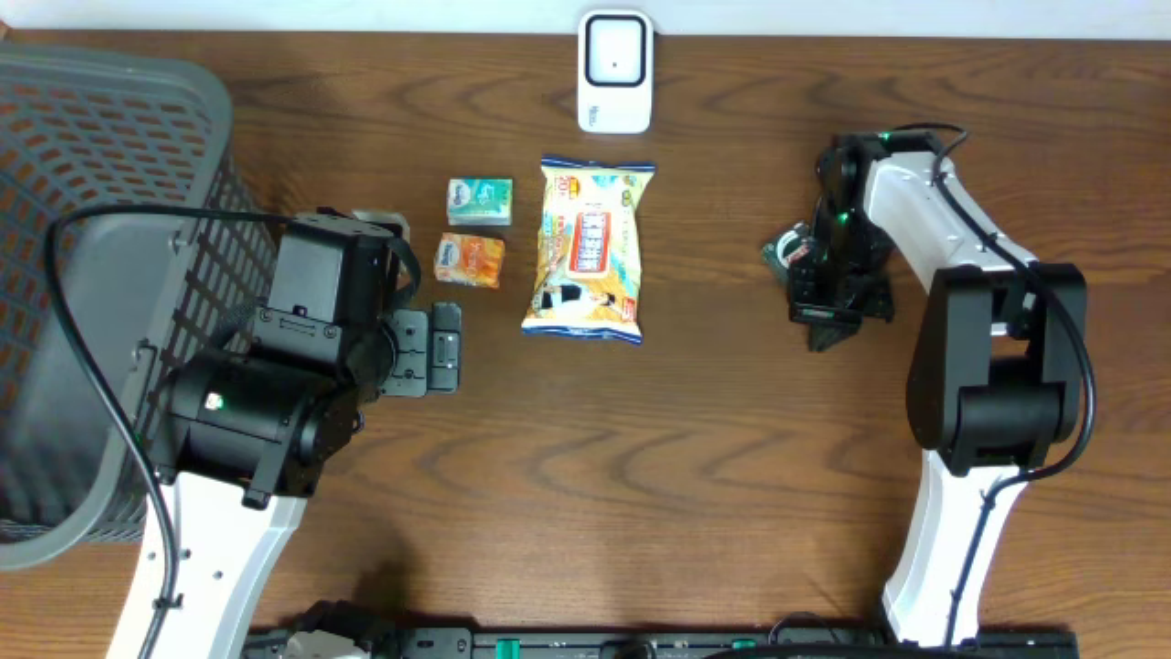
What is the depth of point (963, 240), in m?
0.579
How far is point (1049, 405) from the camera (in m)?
0.542
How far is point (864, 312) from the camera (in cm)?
83.2
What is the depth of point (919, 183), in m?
0.649
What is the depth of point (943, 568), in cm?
62.5
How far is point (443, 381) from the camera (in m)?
0.619
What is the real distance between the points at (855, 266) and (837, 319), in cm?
6.9
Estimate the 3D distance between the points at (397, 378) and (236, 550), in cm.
21.1
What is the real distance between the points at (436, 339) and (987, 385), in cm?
37.6
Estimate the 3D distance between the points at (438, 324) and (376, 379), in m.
0.088
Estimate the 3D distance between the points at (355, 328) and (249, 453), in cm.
10.5
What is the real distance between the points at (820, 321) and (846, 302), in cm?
3.2
